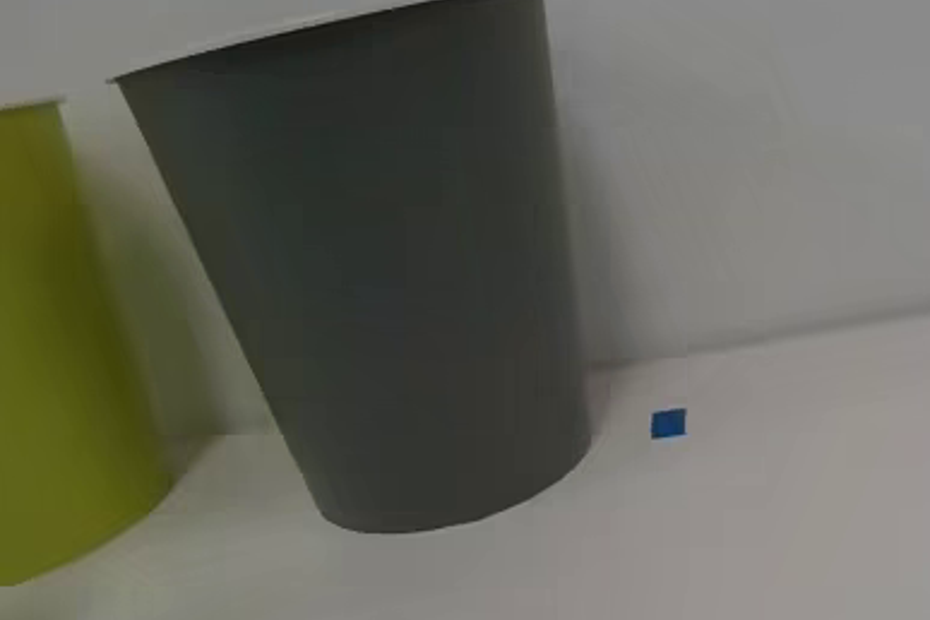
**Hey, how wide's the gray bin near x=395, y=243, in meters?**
About 0.163m.

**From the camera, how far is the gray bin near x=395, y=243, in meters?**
About 0.395m.

